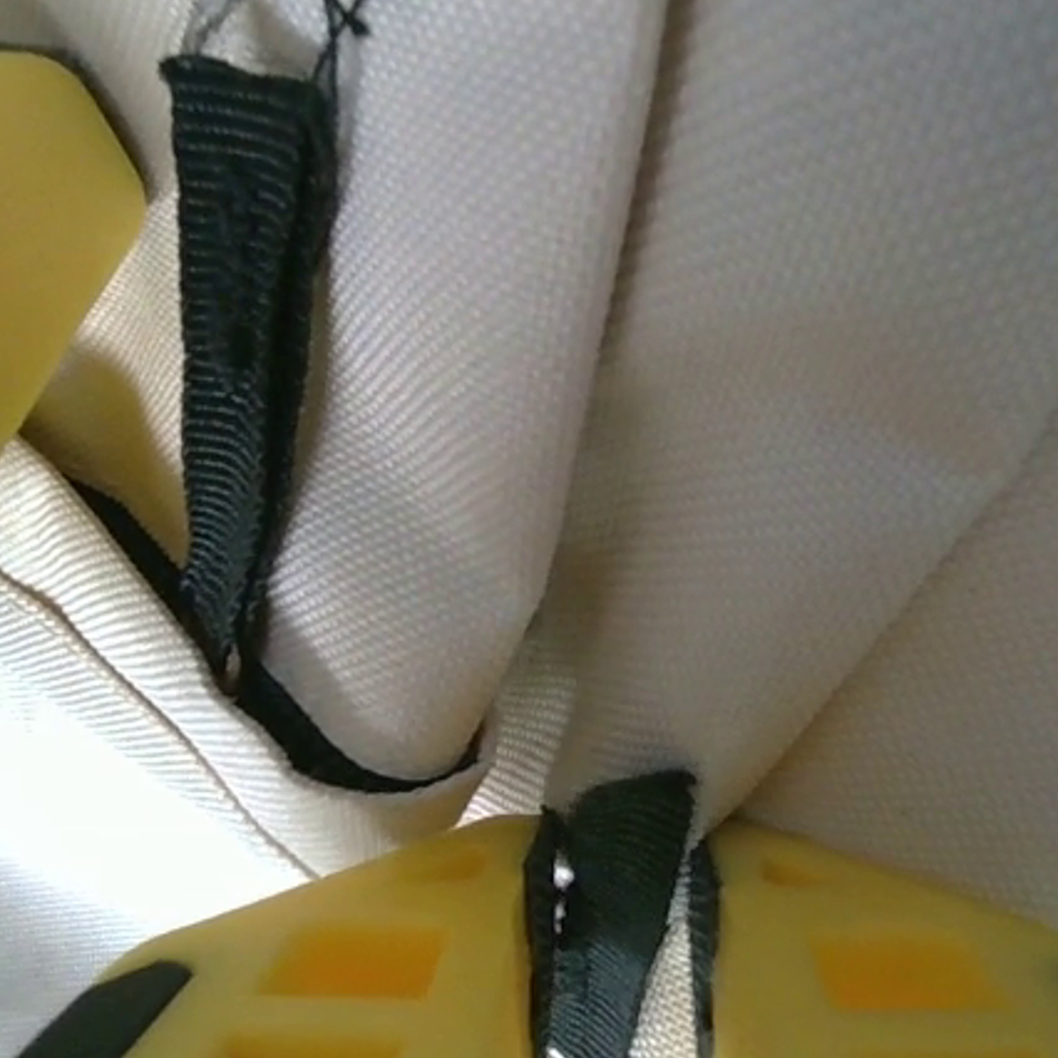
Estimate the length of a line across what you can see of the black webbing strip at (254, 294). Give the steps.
Actual span ≈ 3.8 cm
Edges: (246, 73), (266, 579)
Span in the image = √((266 − 246)² + (579 − 73)²) = 506 px
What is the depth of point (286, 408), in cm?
7.2
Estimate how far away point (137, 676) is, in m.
0.09
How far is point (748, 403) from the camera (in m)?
0.06
